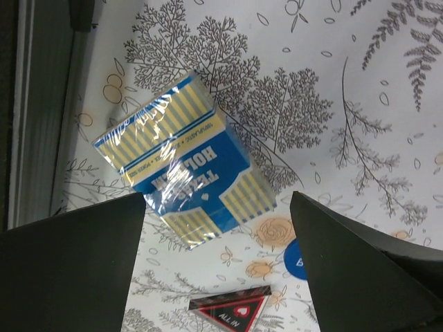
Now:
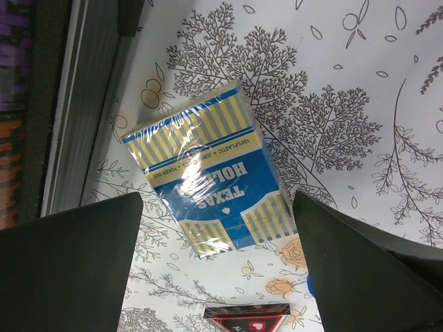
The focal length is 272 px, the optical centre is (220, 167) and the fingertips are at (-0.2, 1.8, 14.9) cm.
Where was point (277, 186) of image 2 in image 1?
[248, 163]
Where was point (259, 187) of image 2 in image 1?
[231, 167]
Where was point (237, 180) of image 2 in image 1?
[208, 164]
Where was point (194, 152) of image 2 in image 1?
[163, 145]
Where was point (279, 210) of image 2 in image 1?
[254, 187]
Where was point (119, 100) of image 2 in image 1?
[82, 98]
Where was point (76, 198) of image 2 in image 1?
[45, 202]
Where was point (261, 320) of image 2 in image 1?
[245, 304]
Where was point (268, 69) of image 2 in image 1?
[222, 56]
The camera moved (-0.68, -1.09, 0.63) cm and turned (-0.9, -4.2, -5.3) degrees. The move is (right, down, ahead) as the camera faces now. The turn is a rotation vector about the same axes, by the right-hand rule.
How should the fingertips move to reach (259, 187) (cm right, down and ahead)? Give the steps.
Same point in image 1: (231, 167)
Lens distortion: small
Without the rotation = (231, 167) rotated by (0.9, 4.2, 5.3) degrees = (251, 165)
Disparity in y = 165 - 187 = -22 px
Pixels from centre = 165 - 167 = -2 px
Depth = (focal length * move down - pixels from centre * move ahead) / disparity = (272 * (-1.09) - (-2) * 0.63) / (-22) = (-296.48 - (-1.26)) / (-22) = -295.22 / (-22) = 13.4 cm
Right of the camera = (x - centre x) * depth / focal length = (259 - 220) * 13.4 / 272 = 1.9 cm
Down from the camera = (y - centre y) * depth / focal length = (187 - 167) * 13.4 / 272 = 1.0 cm
From the fingertips = (right, down, depth) - fingertips = (1.9, 1.0, 13.4) - (-0.2, 1.8, 14.9) = (2.1, -0.8, -1.5) cm
Would closing now pinch that exact spot? maybe
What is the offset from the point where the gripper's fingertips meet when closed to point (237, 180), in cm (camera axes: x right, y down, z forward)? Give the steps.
Same point in image 1: (208, 164)
Lens distortion: small
Without the rotation = (208, 164) rotated by (0.9, 4.2, 5.3) degrees = (228, 160)
Disparity in y = 160 - 180 = -20 px
Pixels from centre = 160 - 167 = -7 px
Depth = (focal length * move down - pixels from centre * move ahead) / disparity = (272 * (-1.09) - (-7) * 0.63) / (-20) = (-296.48 - (-4.41)) / (-20) = -292.07 / (-20) = 14.6 cm
Right of the camera = (x - centre x) * depth / focal length = (237 - 220) * 14.6 / 272 = 0.9 cm
Down from the camera = (y - centre y) * depth / focal length = (180 - 167) * 14.6 / 272 = 0.7 cm
From the fingertips = (right, down, depth) - fingertips = (0.9, 0.7, 14.6) - (-0.2, 1.8, 14.9) = (1.1, -1.1, -0.3) cm
Would closing now pinch that exact spot? maybe
